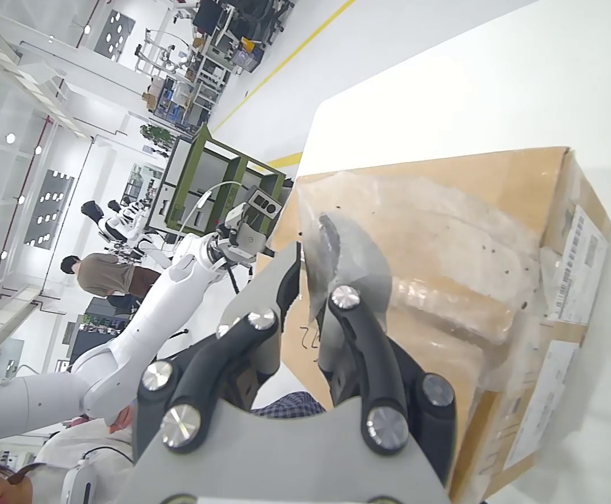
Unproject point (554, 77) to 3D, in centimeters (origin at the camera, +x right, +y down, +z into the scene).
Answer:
(29.6, -20.5, 29.3)

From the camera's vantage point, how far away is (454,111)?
0.401 metres

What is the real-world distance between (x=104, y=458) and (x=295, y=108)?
2604 millimetres

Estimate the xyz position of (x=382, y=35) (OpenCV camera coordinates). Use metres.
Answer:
(0.506, -1.432, 1.674)

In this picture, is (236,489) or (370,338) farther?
(370,338)

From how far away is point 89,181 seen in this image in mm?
5266

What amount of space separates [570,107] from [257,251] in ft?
1.454

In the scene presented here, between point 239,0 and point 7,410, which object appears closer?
point 7,410

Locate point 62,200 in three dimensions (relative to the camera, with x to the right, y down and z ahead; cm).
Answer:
(-507.9, -105.5, 519.2)

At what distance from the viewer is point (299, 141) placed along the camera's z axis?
218.1cm

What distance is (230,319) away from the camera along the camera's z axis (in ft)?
0.285

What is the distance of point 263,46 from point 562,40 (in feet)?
14.749

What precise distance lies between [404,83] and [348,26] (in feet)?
7.038

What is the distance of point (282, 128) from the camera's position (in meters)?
2.509

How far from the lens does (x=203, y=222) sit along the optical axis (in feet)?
6.156

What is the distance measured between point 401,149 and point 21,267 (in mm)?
7461

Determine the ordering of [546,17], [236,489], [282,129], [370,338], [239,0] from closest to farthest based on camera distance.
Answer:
[236,489] → [370,338] → [546,17] → [282,129] → [239,0]

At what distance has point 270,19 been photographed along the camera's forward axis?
344.0cm

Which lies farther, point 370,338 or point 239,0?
point 239,0

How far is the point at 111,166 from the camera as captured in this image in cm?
539.5

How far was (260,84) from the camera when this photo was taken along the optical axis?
3.473 meters

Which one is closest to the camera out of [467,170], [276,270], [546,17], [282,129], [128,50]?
[276,270]

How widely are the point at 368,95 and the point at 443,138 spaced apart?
0.266m
